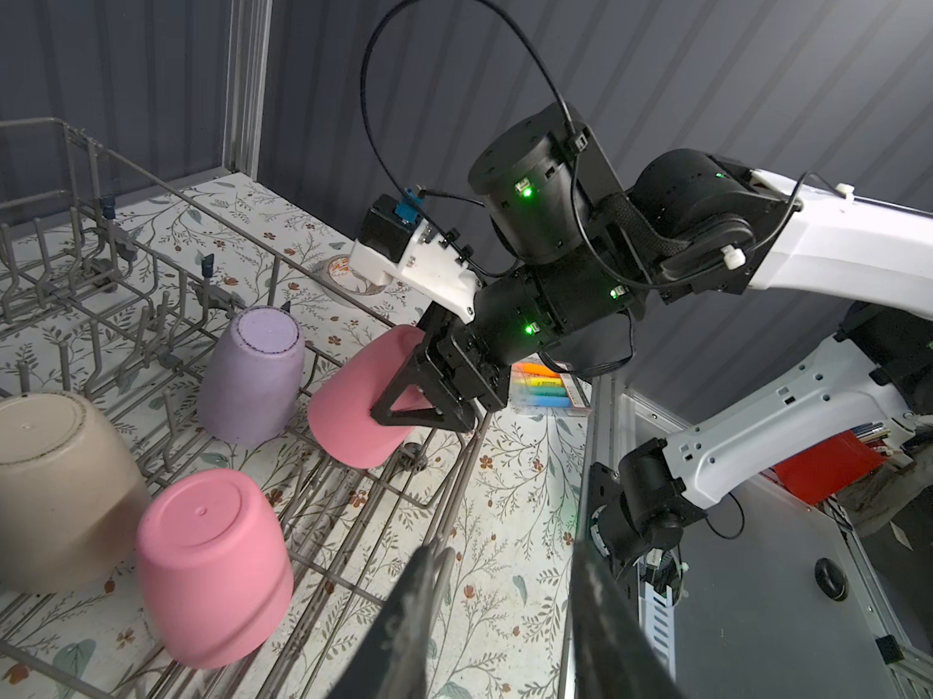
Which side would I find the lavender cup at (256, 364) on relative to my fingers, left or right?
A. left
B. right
A

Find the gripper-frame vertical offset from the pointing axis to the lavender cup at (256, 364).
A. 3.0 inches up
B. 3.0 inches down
B

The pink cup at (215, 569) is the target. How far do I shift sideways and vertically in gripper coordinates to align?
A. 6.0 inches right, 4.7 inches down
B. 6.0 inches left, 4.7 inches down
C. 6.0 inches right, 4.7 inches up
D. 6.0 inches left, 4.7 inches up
B

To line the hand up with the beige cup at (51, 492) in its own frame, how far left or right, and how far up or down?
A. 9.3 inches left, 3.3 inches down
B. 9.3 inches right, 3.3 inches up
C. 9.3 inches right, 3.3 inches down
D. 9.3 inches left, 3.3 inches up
A

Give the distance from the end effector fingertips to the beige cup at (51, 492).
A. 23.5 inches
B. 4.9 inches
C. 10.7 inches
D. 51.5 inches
C

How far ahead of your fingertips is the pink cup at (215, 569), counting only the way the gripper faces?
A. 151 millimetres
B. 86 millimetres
B

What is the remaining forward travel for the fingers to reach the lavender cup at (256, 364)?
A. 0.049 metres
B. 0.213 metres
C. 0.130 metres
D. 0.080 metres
B

